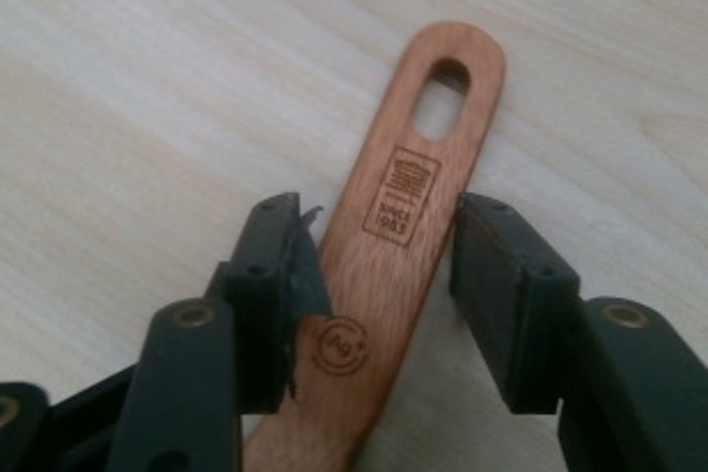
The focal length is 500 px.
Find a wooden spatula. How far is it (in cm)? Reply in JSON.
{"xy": [395, 257], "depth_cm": 11.3}
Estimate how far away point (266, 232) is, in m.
0.084
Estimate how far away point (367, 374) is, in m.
0.110
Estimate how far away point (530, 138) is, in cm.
12.3
